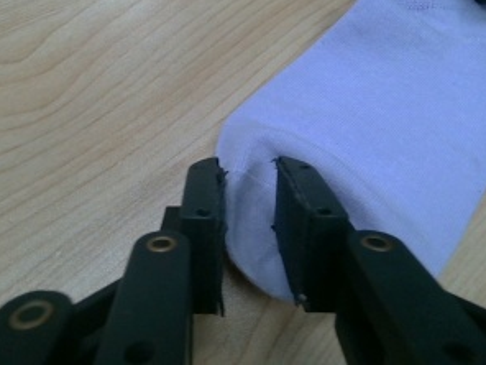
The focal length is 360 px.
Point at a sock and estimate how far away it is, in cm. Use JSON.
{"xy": [401, 106], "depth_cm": 11.8}
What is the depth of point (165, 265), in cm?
6.3
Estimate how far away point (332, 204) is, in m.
0.075
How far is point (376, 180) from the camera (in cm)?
9.9
